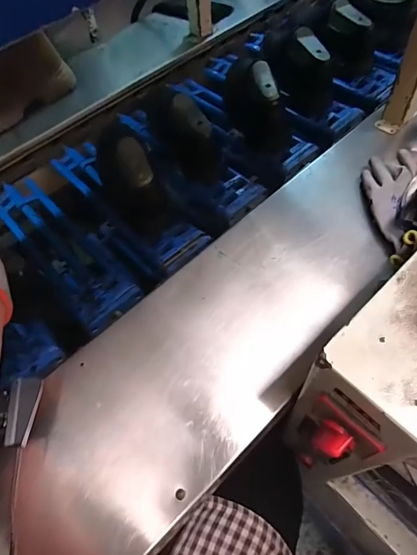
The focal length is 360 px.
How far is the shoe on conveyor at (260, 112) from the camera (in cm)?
66.0
